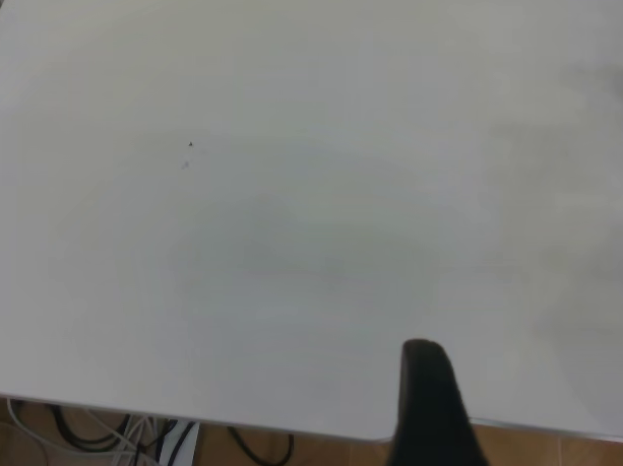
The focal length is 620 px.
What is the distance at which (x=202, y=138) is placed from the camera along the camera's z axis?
565 mm

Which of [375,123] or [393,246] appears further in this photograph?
[375,123]

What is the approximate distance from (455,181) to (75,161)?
1.098ft

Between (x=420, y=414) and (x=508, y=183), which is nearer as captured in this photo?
(x=420, y=414)

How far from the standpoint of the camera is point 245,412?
1.519 feet

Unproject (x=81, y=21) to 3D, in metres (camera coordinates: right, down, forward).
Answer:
(-0.225, -0.207, 0.620)

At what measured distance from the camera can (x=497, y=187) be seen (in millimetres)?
550

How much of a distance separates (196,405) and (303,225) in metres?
0.169

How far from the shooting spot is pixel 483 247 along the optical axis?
1.722ft

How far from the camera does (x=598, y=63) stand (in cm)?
61.2

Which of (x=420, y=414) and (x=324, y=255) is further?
(x=324, y=255)

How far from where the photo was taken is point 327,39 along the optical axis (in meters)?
0.618

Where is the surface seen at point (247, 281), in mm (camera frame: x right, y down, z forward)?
(-52, 40, 507)

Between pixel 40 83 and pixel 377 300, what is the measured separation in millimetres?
371

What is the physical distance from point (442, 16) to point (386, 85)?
0.346 feet

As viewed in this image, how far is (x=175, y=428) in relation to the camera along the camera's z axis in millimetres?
1227

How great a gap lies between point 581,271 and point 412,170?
0.165 metres

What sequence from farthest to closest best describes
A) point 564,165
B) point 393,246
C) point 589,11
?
point 589,11
point 564,165
point 393,246

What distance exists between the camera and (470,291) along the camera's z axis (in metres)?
0.508

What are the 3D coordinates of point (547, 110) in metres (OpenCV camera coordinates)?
(0.220, -0.115, 0.586)

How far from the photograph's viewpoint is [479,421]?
0.466m

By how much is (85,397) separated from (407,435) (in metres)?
0.427

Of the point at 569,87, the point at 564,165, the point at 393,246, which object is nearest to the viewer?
the point at 393,246
